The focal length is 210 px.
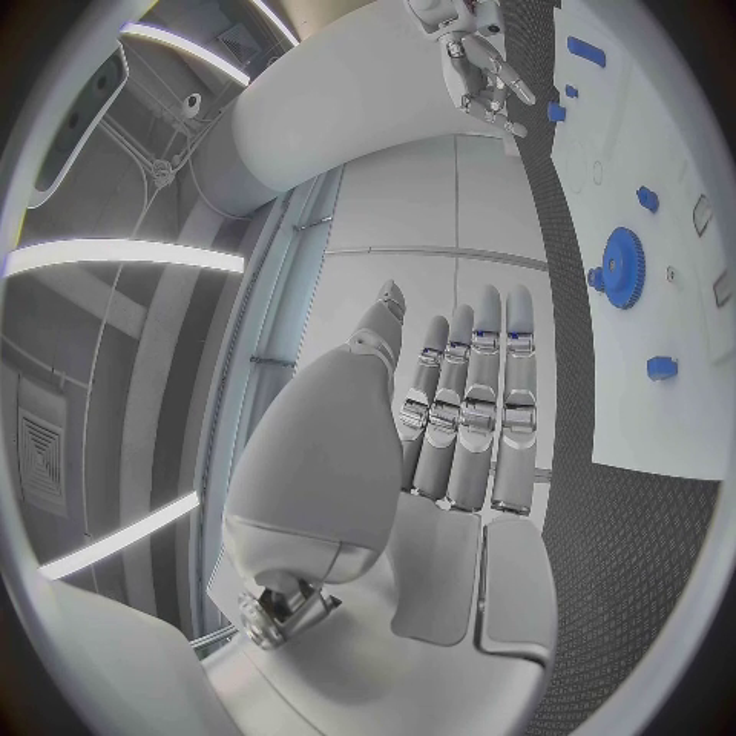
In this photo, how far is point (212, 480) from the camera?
140.7cm

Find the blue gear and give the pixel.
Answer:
(620,267)

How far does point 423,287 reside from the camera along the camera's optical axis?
1007 mm

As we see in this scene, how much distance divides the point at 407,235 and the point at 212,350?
1.719 metres

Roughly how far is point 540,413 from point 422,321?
649 mm

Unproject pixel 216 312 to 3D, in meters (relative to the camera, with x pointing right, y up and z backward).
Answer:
(-1.453, 0.440, -1.600)

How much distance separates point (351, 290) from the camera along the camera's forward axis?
1146 mm

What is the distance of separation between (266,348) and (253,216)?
1.195 meters

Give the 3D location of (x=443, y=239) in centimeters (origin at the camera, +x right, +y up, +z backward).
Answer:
(39.2, 57.6, -101.6)

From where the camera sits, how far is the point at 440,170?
110.2cm

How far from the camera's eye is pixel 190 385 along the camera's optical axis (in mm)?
1496

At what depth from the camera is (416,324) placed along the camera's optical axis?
989 mm

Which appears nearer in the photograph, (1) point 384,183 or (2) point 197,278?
(1) point 384,183

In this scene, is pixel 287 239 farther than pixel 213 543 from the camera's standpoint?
Yes

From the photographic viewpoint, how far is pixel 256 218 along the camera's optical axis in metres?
1.758

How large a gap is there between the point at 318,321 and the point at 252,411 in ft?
3.605

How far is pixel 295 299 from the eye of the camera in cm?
177.7

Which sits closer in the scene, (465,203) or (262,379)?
(465,203)
